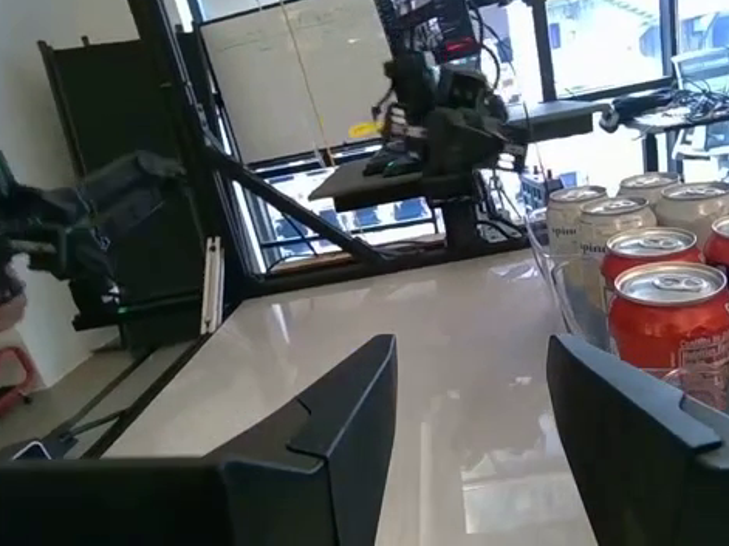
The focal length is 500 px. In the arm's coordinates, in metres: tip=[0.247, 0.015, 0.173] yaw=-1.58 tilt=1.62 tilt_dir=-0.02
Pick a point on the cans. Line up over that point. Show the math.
Cans: at (701, 324)
Spot straight below the gripper: below the picture
Error right in the picture ≈ 0.107 m
Error up in the picture ≈ 0.117 m
Picture right, in the arm's axes = (cos(yaw), sin(yaw)) = (cos(-1.58), sin(-1.58)) = (-0.009, -1.000)
Picture up, in the arm's axes = (-sin(yaw), cos(yaw)) = (1.000, -0.009)
Move = error right × picture right + error up × picture up = 0.107 × (-0.009, -1.000) + 0.117 × (1.000, -0.009) = (0.116, -0.108) m
New position = tip + move = (0.247, 0.015) + (0.116, -0.108) = (0.363, -0.093) m
Length of the move = √(0.116² + (-0.108)²) = 0.158 m
Lined up already (within 0.02 m)? 0.158 ≥ 0.02, so no
